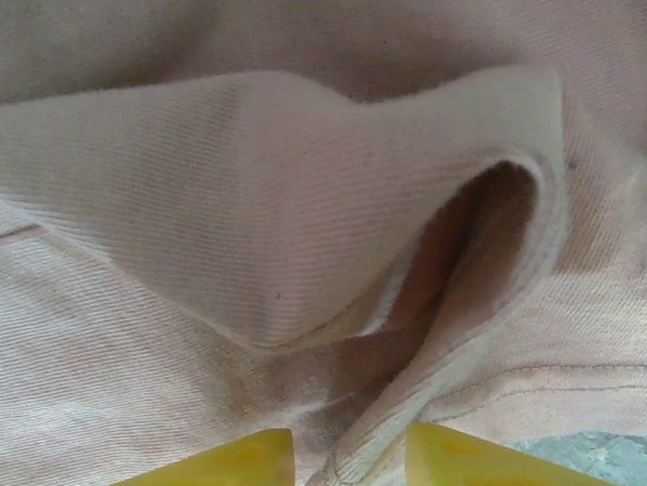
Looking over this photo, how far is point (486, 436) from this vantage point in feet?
0.364

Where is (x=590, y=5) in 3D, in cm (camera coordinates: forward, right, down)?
(8.0, 4.4, -3.9)

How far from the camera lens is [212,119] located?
0.228 ft

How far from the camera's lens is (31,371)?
8.9cm

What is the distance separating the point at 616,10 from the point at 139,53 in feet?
0.258

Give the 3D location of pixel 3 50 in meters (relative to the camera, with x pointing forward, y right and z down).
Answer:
(0.078, -0.049, -0.029)

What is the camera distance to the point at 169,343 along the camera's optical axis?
0.291 ft

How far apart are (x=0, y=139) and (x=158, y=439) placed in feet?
0.197

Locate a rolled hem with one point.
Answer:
(369, 459)

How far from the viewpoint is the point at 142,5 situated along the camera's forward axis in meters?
0.076

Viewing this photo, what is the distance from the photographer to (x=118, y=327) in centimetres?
8.7

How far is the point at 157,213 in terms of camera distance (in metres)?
0.068

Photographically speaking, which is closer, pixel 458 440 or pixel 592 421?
pixel 458 440

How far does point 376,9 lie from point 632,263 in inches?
2.33

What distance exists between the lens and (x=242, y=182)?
67 mm

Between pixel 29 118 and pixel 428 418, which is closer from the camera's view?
pixel 29 118

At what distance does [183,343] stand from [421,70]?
0.207 ft

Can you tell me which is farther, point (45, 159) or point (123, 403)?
point (123, 403)
